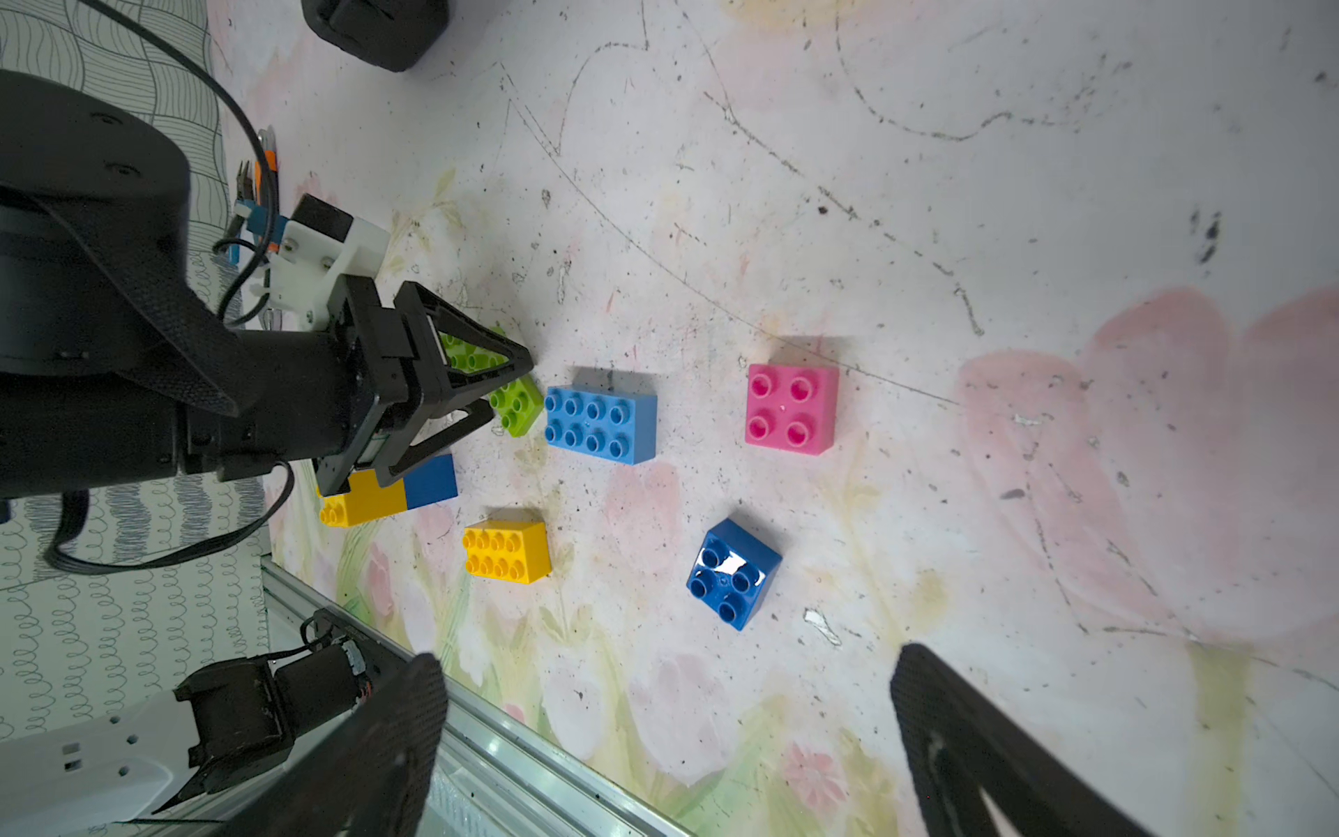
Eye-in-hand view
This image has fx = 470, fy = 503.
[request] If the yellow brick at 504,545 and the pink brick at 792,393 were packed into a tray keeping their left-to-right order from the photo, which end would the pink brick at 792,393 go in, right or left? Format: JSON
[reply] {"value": "right"}
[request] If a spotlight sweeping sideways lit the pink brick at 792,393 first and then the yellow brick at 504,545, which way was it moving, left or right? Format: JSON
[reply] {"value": "left"}
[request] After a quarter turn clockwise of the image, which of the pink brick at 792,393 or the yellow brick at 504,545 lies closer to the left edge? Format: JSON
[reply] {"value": "the yellow brick"}
